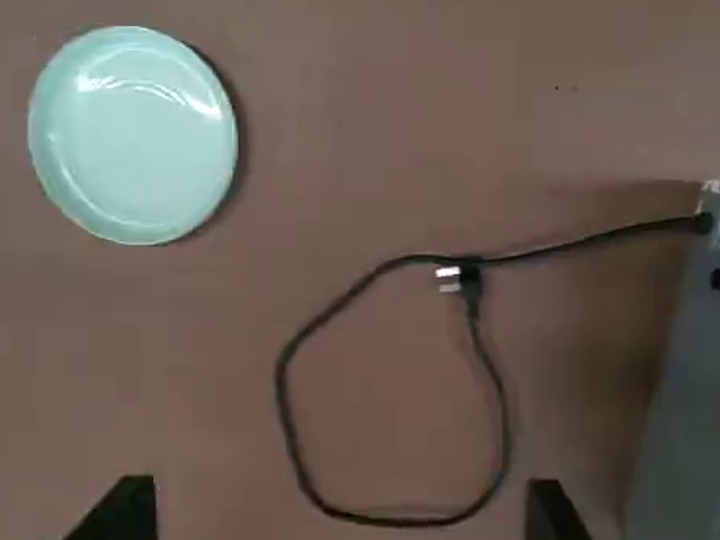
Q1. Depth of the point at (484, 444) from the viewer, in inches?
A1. 23.7 in

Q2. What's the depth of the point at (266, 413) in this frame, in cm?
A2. 61.2 cm

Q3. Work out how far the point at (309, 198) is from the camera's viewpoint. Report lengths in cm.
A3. 57.1 cm

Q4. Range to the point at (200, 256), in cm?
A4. 58.8 cm

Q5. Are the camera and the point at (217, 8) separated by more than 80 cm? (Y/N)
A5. N

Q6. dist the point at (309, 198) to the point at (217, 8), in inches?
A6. 7.0 in

